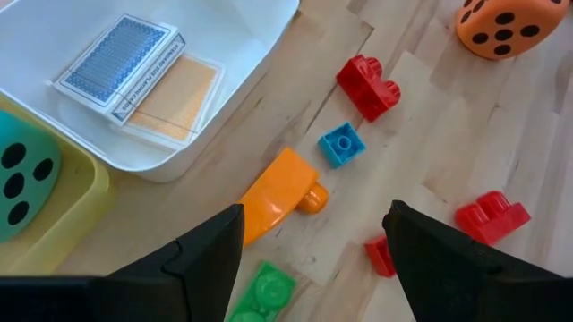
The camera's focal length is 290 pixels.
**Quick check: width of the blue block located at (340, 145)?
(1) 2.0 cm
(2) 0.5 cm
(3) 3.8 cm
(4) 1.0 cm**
3

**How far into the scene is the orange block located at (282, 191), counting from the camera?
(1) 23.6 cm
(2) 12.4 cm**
1

